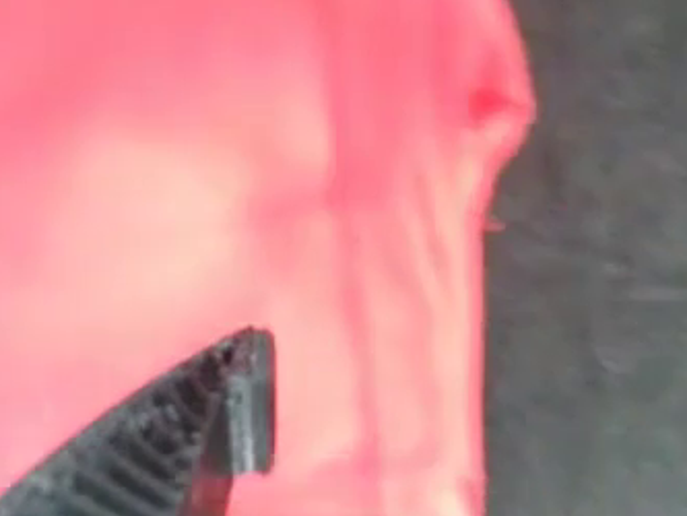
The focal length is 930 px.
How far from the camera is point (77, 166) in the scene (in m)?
0.193

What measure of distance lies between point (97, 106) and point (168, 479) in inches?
4.33

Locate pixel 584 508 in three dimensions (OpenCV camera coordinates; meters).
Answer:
(0.054, 0.056, 0.211)

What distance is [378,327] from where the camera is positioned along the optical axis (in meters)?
0.197

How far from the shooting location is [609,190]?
193mm

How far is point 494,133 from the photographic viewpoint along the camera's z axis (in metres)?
0.185

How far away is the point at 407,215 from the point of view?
19.0 cm

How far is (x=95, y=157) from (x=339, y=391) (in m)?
0.071

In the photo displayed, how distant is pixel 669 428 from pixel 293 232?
0.092 meters

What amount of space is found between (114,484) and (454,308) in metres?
0.108

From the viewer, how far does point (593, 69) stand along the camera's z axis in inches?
7.38

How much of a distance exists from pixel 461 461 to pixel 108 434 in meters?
0.112

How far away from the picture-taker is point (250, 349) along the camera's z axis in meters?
0.126

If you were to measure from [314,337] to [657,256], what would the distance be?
0.074 metres

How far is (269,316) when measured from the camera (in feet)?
0.655

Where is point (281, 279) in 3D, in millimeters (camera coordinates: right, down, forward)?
(-13, 5, 198)

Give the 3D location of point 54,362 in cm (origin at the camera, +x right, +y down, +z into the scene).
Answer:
(-6.4, 2.3, 20.6)

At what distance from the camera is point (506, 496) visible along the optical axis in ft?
0.695
